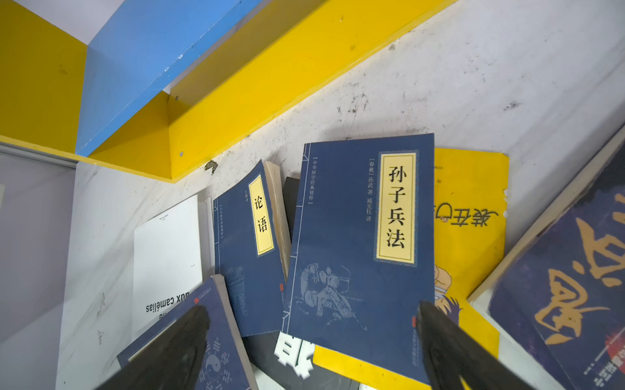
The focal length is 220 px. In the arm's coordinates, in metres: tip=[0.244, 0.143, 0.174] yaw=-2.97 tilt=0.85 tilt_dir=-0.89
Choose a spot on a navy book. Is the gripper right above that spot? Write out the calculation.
Navy book: pixel (361, 271)
Spot straight below the gripper: (369, 279)
Error right in the image ≈ -0.006 m
Error up in the image ≈ 0.006 m
Image right, in the arm's axes = (cos(yaw), sin(yaw)) = (cos(-2.97), sin(-2.97)) = (-0.985, -0.171)
Image up, in the arm's axes = (-sin(yaw), cos(yaw)) = (0.171, -0.985)
Move = error right × image right + error up × image up = -0.006 × (-0.985, -0.171) + 0.006 × (0.171, -0.985) = (0.007, -0.005) m
Goal = tip + move = (0.244, 0.143) + (0.007, -0.005) = (0.251, 0.138) m
Length of the move = √(0.007² + (-0.005)²) = 0.009 m
Lined up (within 0.02 m)? 0.009 < 0.02, so yes
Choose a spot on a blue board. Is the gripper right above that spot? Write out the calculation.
Blue board: pixel (155, 35)
Spot straight below the gripper: (369, 279)
Error right in the image ≈ -0.201 m
Error up in the image ≈ 0.247 m
Image right, in the arm's axes = (cos(yaw), sin(yaw)) = (cos(-2.97), sin(-2.97)) = (-0.985, -0.171)
Image up, in the arm's axes = (-sin(yaw), cos(yaw)) = (0.171, -0.985)
Move = error right × image right + error up × image up = -0.201 × (-0.985, -0.171) + 0.247 × (0.171, -0.985) = (0.240, -0.209) m
Goal = tip + move = (0.244, 0.143) + (0.240, -0.209) = (0.484, -0.066) m
Length of the move = √(0.240² + (-0.209)²) = 0.318 m
Lined up (within 0.02 m)? 0.318 ≥ 0.02, so no
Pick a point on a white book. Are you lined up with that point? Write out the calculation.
White book: pixel (172, 239)
Spot straight below the gripper: (369, 279)
Error right in the image ≈ -0.312 m
Error up in the image ≈ 0.039 m
Image right, in the arm's axes = (cos(yaw), sin(yaw)) = (cos(-2.97), sin(-2.97)) = (-0.985, -0.171)
Image up, in the arm's axes = (-sin(yaw), cos(yaw)) = (0.171, -0.985)
Move = error right × image right + error up × image up = -0.312 × (-0.985, -0.171) + 0.039 × (0.171, -0.985) = (0.314, 0.015) m
Goal = tip + move = (0.244, 0.143) + (0.314, 0.015) = (0.558, 0.158) m
Length of the move = √(0.314² + 0.015²) = 0.314 m
Lined up (within 0.02 m)? 0.314 ≥ 0.02, so no
